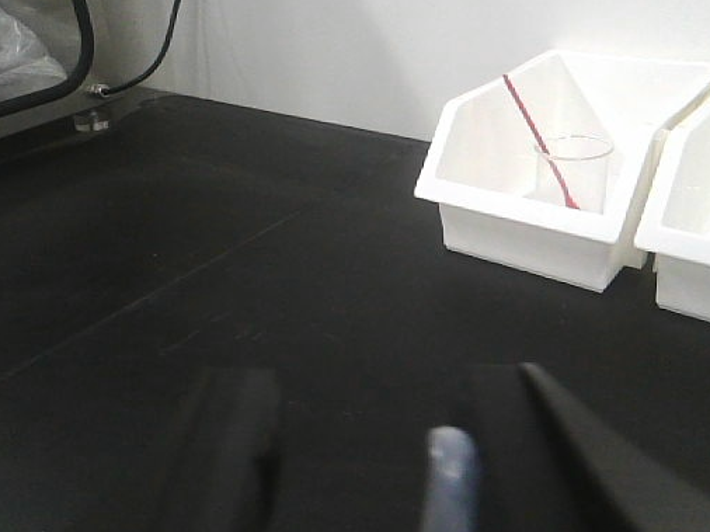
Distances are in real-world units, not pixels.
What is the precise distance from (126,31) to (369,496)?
89.1 centimetres

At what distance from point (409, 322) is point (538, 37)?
0.34 meters

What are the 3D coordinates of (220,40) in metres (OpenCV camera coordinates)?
(-0.178, -0.300, 0.909)

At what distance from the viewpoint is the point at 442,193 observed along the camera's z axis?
50.1 centimetres

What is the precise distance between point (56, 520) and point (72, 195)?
0.43 m

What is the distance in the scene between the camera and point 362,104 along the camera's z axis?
809 mm

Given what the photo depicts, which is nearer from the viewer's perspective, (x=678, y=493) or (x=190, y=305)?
(x=678, y=493)

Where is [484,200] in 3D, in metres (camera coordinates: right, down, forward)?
(0.091, -0.046, 0.480)

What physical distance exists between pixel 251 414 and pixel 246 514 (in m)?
0.02

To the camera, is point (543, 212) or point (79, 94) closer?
point (543, 212)

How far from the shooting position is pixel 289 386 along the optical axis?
16.36 inches

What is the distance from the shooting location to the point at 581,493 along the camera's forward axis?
79mm

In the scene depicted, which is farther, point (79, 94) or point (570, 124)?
point (79, 94)

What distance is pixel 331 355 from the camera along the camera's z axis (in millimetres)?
438

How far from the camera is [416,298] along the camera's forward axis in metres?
0.49

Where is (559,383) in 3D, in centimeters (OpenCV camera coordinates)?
(11.7, 6.8, 40.1)

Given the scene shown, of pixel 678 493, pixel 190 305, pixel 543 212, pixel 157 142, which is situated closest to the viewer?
pixel 678 493

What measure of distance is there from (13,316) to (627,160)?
1.436 feet

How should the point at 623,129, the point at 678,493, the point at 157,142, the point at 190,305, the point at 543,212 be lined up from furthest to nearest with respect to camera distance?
the point at 157,142
the point at 623,129
the point at 190,305
the point at 543,212
the point at 678,493

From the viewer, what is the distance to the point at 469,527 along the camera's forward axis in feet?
0.30

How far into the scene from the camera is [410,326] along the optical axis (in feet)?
1.51

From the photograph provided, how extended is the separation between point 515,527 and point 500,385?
0.094ft

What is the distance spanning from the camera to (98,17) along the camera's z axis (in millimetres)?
842
